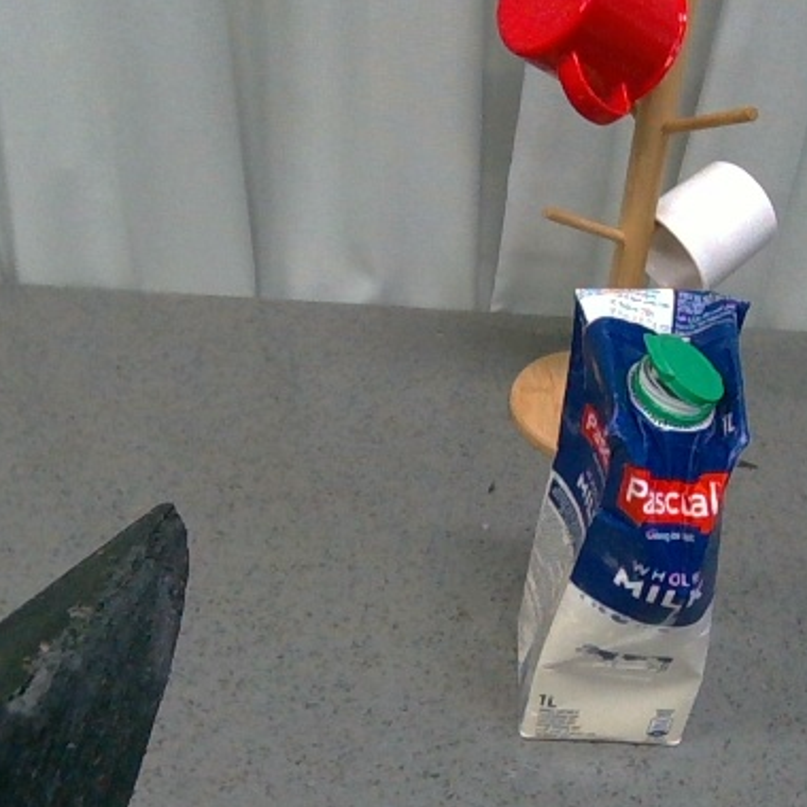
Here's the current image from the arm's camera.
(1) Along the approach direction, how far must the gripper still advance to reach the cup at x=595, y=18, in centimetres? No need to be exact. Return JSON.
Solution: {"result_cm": 34}
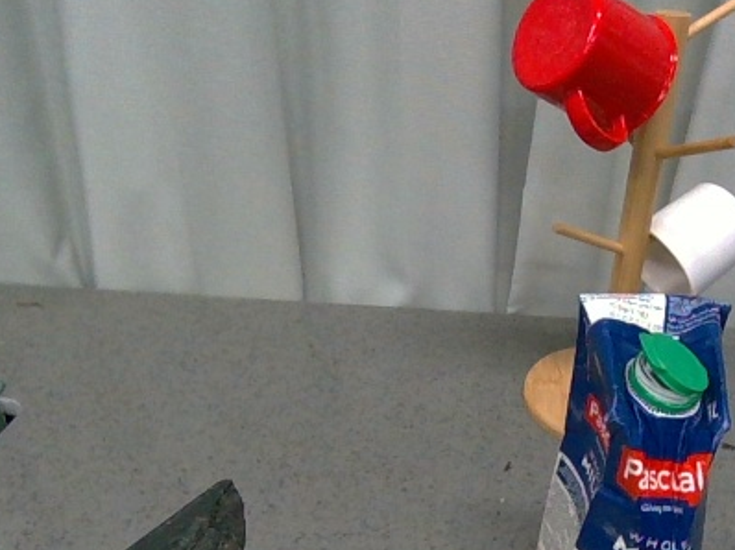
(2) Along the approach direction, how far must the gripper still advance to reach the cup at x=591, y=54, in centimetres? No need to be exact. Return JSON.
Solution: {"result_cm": 34}
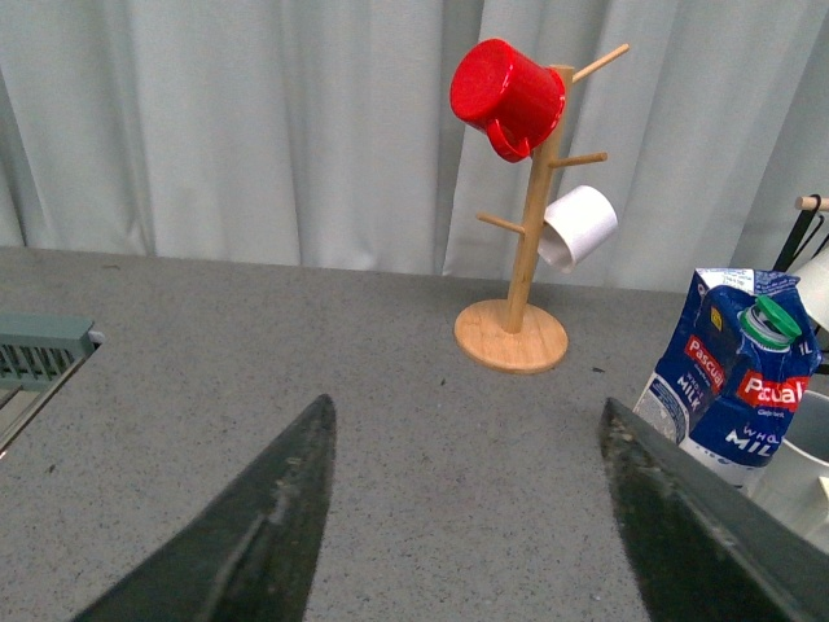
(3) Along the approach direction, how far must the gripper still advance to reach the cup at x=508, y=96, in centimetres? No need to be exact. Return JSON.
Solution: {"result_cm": 35}
